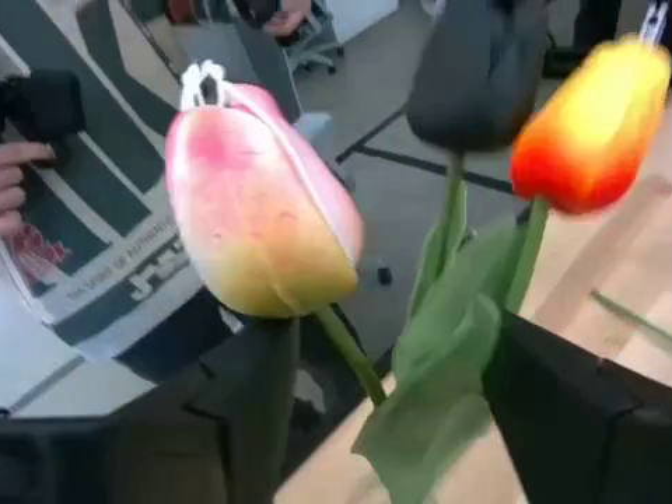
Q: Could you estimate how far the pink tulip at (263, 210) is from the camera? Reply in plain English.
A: Looking through the camera, the pink tulip at (263, 210) is about 8.7 centimeters away.
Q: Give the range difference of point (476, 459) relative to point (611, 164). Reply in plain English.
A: The additional distance from the camera to point (476, 459), beyond point (611, 164), is 22.5 centimeters.
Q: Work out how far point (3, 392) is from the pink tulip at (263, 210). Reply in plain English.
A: The actual distance between point (3, 392) and the pink tulip at (263, 210) is close to 249.9 centimeters.
